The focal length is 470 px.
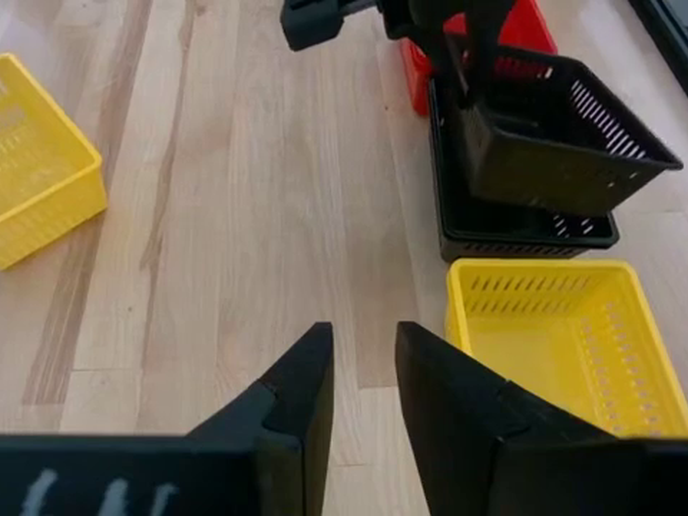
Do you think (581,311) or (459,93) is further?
(581,311)

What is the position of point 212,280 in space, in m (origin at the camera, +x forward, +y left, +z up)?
(0.325, 0.093, -0.016)

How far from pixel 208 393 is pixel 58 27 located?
0.410 metres

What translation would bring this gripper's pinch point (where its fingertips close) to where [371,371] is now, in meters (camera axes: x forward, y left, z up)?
(0.193, -0.014, -0.054)

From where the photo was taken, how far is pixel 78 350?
0.957 ft

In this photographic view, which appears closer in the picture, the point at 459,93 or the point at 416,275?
the point at 459,93

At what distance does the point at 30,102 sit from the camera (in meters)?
0.359

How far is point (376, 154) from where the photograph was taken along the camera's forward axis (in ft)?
1.302

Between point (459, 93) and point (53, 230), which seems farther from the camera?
point (53, 230)

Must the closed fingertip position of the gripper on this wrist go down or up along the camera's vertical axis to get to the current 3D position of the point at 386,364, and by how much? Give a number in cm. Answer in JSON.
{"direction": "down", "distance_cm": 5.0}

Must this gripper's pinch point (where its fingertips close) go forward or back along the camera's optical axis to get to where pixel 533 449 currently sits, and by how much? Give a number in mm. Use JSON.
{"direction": "back", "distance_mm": 57}

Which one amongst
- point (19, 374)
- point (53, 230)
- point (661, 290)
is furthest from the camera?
point (661, 290)

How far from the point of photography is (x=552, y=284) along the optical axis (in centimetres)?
29.3

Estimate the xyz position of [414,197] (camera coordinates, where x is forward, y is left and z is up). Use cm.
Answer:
(37.7, -5.6, 4.9)

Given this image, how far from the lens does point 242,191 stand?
36.6 centimetres

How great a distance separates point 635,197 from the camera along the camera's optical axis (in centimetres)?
39.4

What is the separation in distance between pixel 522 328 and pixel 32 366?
32.5cm

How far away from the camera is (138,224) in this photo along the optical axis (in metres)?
0.343

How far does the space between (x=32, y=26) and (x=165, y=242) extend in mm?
307

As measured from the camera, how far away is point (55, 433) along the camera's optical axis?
26.5 centimetres

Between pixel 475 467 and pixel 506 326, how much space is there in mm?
275

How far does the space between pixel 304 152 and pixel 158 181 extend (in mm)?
122

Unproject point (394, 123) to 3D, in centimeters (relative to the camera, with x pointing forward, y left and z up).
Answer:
(41.6, -4.5, 11.9)

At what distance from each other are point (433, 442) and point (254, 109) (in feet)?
1.255

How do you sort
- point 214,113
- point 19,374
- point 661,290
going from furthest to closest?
point 214,113 > point 661,290 > point 19,374

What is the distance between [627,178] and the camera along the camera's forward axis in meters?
0.260

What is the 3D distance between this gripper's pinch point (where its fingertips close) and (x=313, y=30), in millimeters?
194
